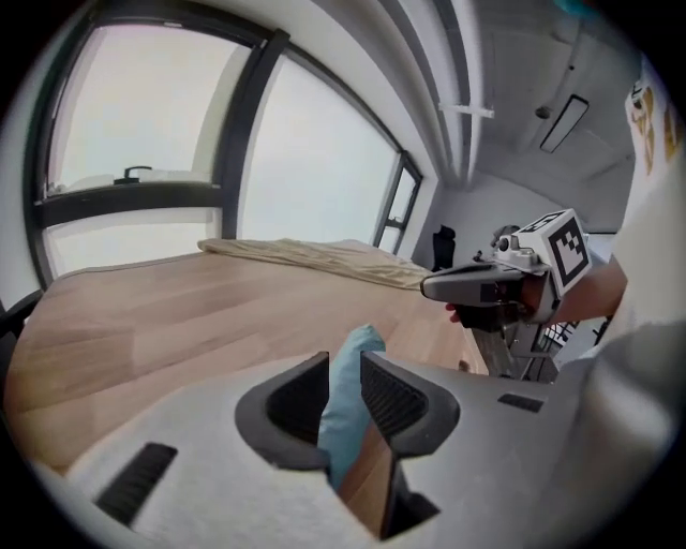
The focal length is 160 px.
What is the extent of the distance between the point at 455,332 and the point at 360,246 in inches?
28.14

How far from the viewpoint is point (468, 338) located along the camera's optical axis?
0.346 m

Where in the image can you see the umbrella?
[348,400]

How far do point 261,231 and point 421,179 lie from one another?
2.655 m

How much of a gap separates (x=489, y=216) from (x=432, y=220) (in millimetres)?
1073

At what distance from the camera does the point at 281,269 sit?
17.81 inches

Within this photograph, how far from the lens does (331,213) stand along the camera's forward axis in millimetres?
1301

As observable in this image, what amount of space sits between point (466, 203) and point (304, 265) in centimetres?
339.2

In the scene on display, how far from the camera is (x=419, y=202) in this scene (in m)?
2.438

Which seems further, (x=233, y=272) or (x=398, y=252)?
(x=398, y=252)

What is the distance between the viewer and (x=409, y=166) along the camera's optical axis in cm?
187.2

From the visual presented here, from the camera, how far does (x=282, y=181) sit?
33.69 inches

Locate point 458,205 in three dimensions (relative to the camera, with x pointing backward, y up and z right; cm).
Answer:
(-257.7, 129.3, 220.0)

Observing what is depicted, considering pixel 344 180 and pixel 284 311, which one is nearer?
pixel 284 311

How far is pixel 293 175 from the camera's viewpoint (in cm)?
88.8

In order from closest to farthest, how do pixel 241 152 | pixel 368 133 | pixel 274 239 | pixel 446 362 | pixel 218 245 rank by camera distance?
pixel 446 362 → pixel 218 245 → pixel 241 152 → pixel 274 239 → pixel 368 133

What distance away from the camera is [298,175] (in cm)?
91.5

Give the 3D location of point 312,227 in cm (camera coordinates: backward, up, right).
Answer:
(-121.2, 34.9, -23.3)
